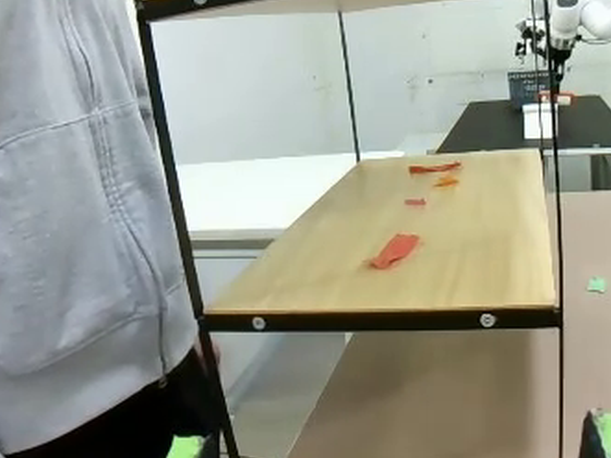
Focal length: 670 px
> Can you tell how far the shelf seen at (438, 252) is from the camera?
0.42 metres
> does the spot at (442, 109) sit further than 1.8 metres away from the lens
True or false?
true
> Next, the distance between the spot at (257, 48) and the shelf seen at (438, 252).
2.56 metres
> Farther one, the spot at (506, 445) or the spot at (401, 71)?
the spot at (401, 71)
